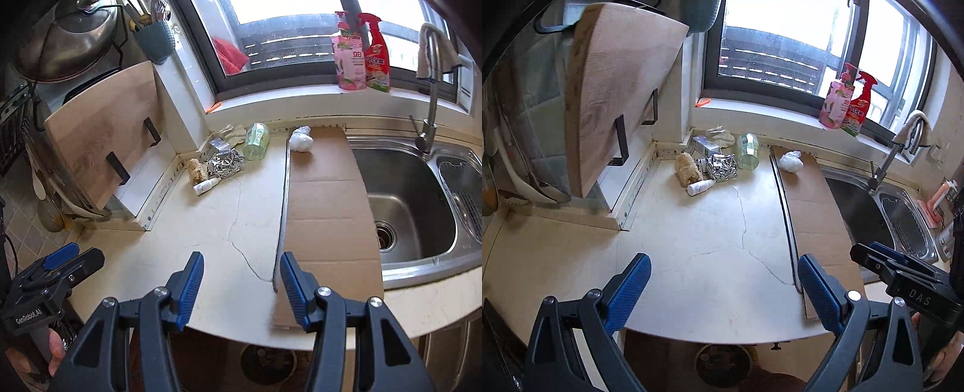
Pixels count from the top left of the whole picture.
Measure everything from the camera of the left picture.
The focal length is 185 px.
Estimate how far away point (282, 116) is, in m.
0.504
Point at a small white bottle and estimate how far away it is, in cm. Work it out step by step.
Pixel: (206, 186)
Edges: (194, 191), (220, 178)
Apparent span = √((220 - 194)² + (191 - 178)²) = 29 px
Physical span ≈ 7.3 cm
Distance from the camera = focal length × physical span / apparent span = 185 × 7.3 / 29 = 46.6 cm
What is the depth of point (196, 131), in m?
0.531
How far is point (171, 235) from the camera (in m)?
0.399
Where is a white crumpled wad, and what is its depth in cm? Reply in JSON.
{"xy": [300, 140], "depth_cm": 39.2}
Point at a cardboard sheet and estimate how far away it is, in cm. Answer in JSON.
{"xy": [325, 211], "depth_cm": 30.6}
